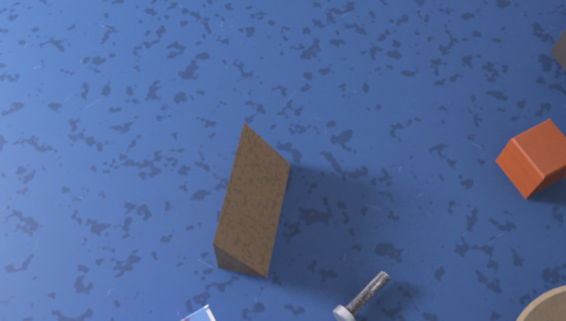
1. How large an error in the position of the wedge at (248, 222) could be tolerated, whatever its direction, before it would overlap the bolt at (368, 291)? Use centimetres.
4.8 cm
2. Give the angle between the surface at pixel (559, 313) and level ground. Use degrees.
48 degrees
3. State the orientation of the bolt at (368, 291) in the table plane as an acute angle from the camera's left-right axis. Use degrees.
44 degrees
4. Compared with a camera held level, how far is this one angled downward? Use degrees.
62 degrees
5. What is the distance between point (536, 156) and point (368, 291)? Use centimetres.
14.2 cm
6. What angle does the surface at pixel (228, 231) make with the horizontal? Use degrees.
56 degrees
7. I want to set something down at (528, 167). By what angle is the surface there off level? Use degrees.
90 degrees
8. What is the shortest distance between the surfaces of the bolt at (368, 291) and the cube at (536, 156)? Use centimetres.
11.6 cm
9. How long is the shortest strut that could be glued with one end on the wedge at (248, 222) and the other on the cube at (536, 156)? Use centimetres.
14.6 cm
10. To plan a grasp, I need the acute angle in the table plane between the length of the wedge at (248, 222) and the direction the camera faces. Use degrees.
8 degrees
